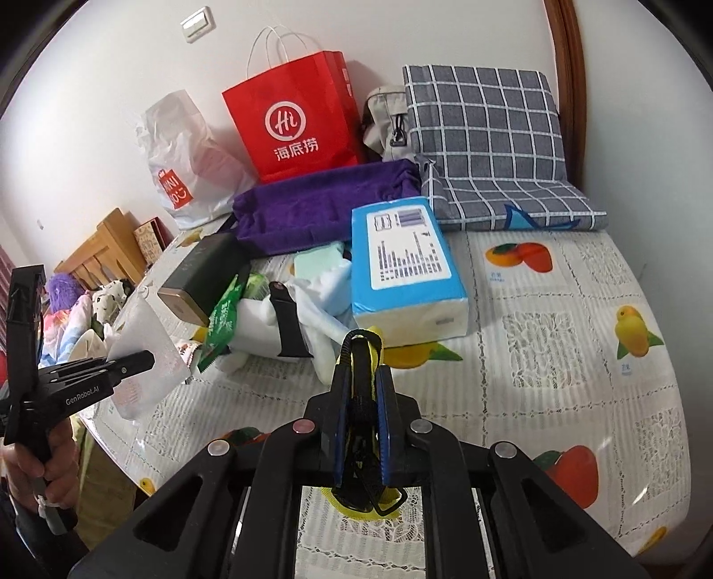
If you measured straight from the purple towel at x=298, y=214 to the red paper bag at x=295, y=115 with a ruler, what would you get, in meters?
Around 0.201 m, point to point.
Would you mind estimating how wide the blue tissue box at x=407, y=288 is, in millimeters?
86 mm wide.
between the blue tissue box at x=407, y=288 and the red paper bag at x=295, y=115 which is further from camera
The red paper bag.
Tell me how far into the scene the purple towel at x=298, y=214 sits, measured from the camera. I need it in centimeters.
The purple towel at x=298, y=214 sits about 45.0 cm away.
